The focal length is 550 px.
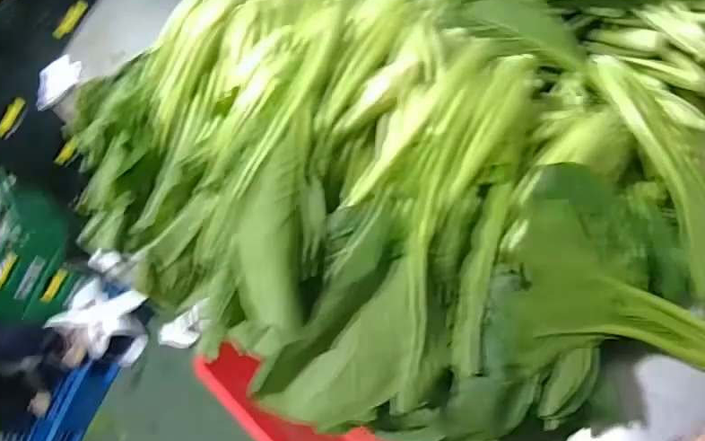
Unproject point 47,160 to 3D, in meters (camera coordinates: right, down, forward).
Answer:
(-1.122, -0.251, 1.803)

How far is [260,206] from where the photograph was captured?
0.415 metres

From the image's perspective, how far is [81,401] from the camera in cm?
185.0

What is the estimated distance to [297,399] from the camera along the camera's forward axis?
14.97 inches

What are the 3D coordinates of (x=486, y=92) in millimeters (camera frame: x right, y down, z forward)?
(101, -100, 407)

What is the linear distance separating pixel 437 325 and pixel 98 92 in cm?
65.0

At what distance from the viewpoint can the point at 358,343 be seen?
376mm

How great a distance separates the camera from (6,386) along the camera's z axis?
180.3 cm

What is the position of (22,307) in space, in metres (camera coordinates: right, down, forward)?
(-1.200, 0.276, 1.715)

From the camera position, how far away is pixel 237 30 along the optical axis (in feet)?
1.758

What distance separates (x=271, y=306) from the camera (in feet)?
1.217

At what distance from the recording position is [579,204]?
37.9cm

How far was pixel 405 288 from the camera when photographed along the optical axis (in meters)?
0.373
